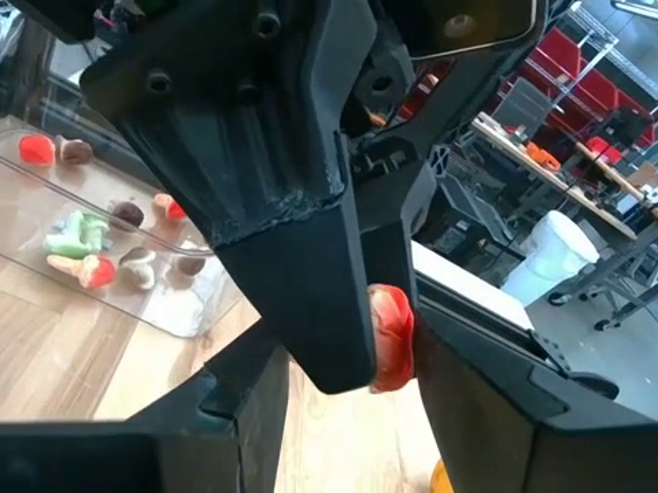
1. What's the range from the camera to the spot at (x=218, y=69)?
Around 8.8 centimeters.
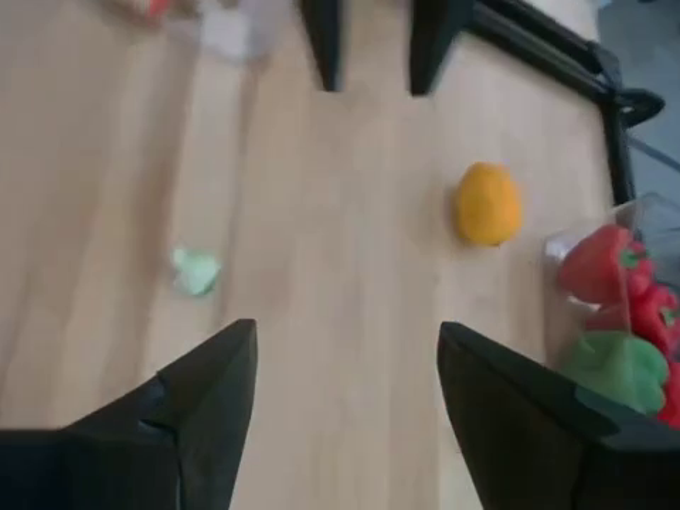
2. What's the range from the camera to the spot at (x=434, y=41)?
Around 16.3 centimeters.
